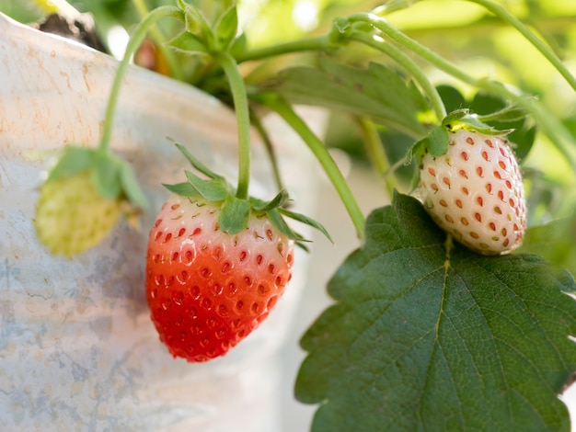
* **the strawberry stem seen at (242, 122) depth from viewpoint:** 8.9 inches
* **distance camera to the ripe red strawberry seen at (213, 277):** 8.6 inches
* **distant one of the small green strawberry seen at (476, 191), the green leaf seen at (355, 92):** the green leaf
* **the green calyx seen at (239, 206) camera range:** 8.7 inches
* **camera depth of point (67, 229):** 7.3 inches
